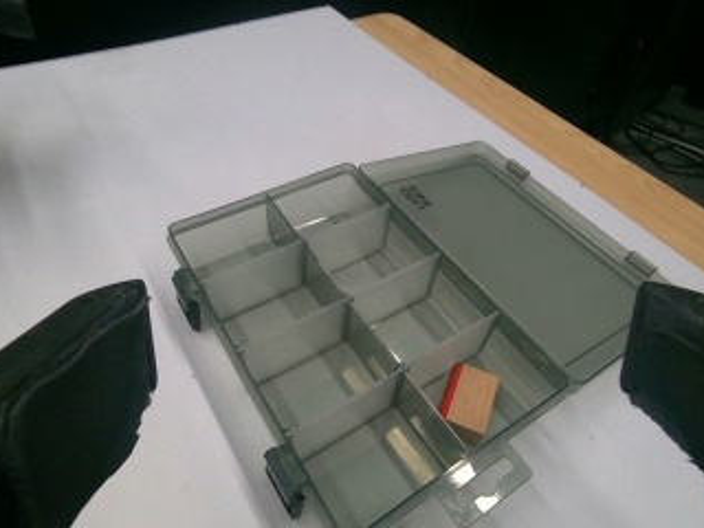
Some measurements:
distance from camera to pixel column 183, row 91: 453 millimeters.
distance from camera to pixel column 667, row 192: 427 millimeters.
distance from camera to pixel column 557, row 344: 281 millimeters.
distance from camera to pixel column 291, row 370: 268 millimeters.
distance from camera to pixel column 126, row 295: 77 millimeters.
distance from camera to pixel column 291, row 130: 422 millimeters.
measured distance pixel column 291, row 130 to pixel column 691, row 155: 1619 millimeters.
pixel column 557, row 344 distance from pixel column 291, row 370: 155 millimeters.
